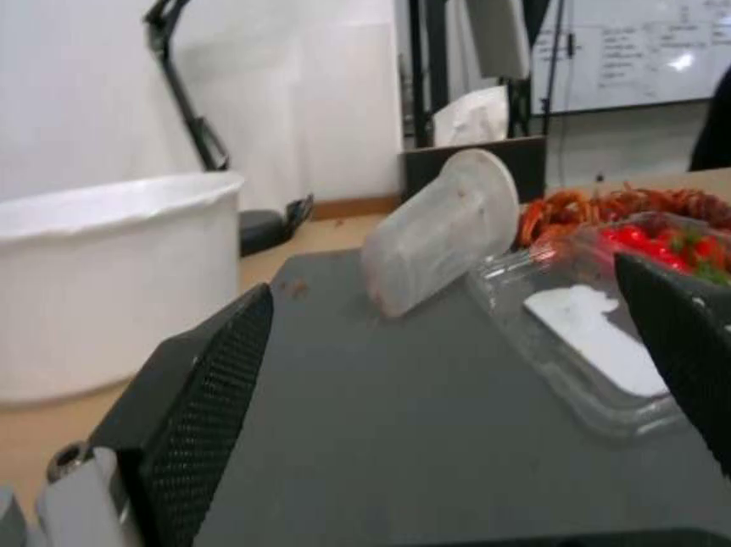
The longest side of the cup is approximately 15.7 centimetres.
